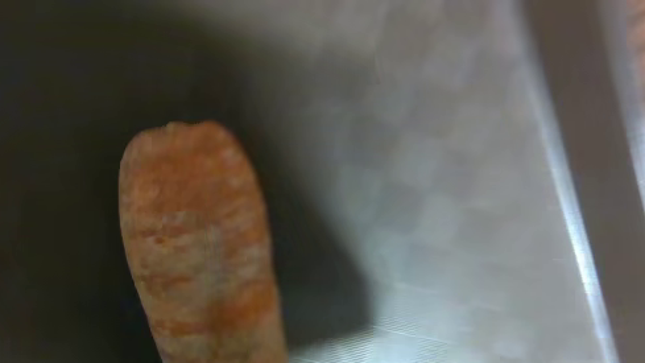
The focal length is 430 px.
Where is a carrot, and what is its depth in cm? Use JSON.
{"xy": [197, 236], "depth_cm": 7.3}
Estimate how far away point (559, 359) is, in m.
0.130
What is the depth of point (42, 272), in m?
0.089
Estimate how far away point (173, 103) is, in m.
0.089
